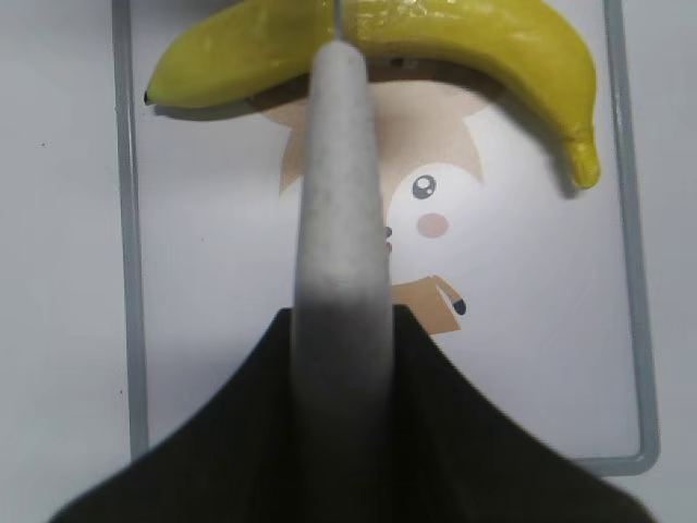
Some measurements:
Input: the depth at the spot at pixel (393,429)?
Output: Somewhere near 9.1cm.
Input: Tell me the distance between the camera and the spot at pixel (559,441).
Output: It's about 22.2cm away.
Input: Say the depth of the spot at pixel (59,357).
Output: Estimated at 23.8cm.
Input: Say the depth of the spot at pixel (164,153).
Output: Depth: 23.3cm.
